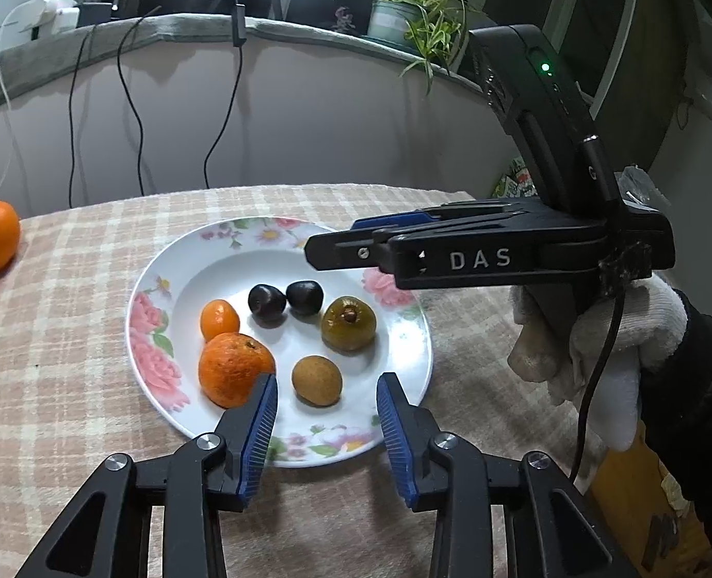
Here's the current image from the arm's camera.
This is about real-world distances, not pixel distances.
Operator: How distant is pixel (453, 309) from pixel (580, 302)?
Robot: Best guess: 0.171 m.
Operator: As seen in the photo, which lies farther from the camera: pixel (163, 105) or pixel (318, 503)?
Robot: Pixel (163, 105), by depth.
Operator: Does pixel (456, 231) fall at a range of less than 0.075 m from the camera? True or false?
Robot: false
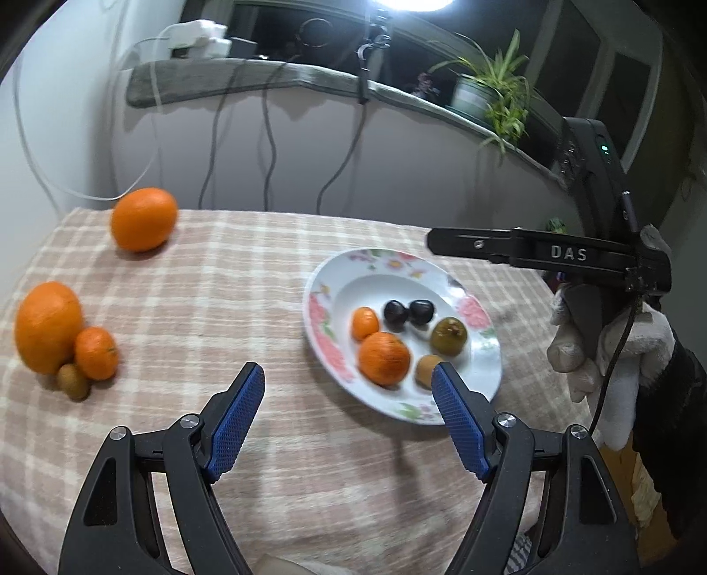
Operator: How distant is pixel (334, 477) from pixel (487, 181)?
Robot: Best guess: 0.686 m.
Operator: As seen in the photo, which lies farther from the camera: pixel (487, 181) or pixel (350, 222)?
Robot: Pixel (487, 181), by depth.
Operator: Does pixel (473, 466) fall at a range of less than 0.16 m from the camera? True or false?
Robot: true
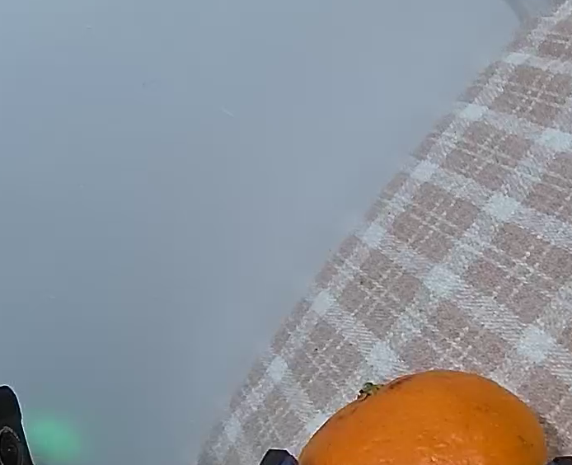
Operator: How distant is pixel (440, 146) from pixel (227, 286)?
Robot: Best guess: 0.120 m.
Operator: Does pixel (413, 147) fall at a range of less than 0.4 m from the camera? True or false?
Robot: true
